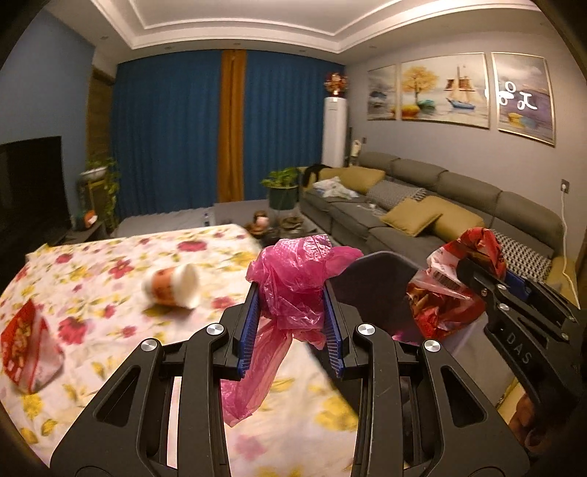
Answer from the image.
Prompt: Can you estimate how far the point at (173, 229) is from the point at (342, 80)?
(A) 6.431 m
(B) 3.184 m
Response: B

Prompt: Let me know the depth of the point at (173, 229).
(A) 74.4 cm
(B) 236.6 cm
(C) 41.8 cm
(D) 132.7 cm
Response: B

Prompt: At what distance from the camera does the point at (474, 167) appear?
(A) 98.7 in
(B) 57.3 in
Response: B

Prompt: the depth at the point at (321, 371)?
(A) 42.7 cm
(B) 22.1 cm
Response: B

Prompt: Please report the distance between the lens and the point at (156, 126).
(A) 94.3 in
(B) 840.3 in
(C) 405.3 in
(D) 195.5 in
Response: A

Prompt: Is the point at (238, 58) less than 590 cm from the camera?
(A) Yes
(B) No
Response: A

